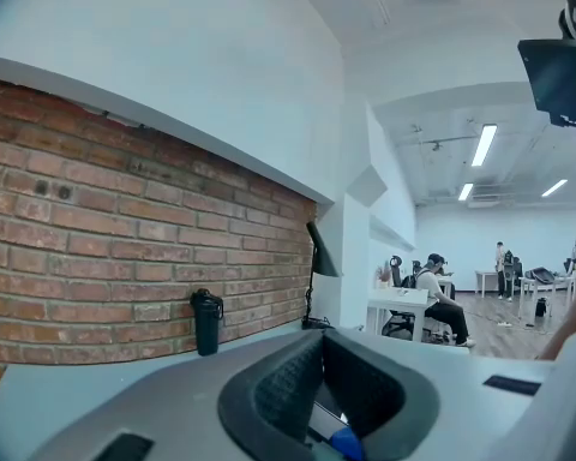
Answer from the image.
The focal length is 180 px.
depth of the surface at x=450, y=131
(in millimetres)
2157 millimetres
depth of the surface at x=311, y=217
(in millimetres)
1070 millimetres
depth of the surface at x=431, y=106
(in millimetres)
916 millimetres
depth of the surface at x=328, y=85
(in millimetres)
1033 millimetres
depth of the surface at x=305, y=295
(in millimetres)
995 millimetres
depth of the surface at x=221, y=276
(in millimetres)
654 millimetres
